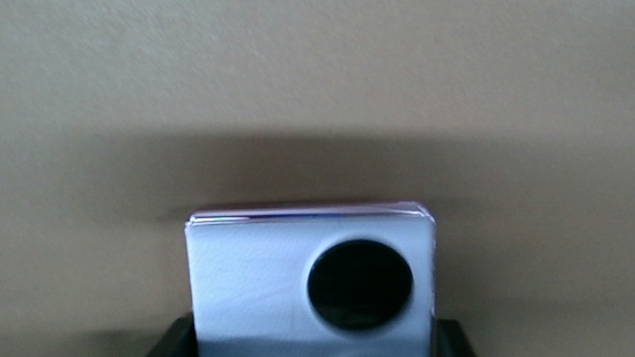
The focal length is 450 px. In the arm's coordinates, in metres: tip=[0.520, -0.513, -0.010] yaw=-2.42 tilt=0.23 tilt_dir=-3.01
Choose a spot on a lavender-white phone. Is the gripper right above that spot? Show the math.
Lavender-white phone: pixel (263, 276)
Spot straight below the gripper: (317, 333)
Error right in the image ≈ -0.017 m
Error up in the image ≈ 0.036 m
Image right, in the arm's axes = (cos(yaw), sin(yaw)) = (cos(-2.42), sin(-2.42)) = (-0.751, -0.661)
Image up, in the arm's axes = (-sin(yaw), cos(yaw)) = (0.661, -0.751)
Move = error right × image right + error up × image up = -0.017 × (-0.751, -0.661) + 0.036 × (0.661, -0.751) = (0.037, -0.016) m
New position = tip + move = (0.520, -0.513) + (0.037, -0.016) = (0.557, -0.529) m
Distance to move = √(0.037² + (-0.016)²) = 0.040 m
Lined up (within 0.02 m)? 0.040 ≥ 0.02, so no
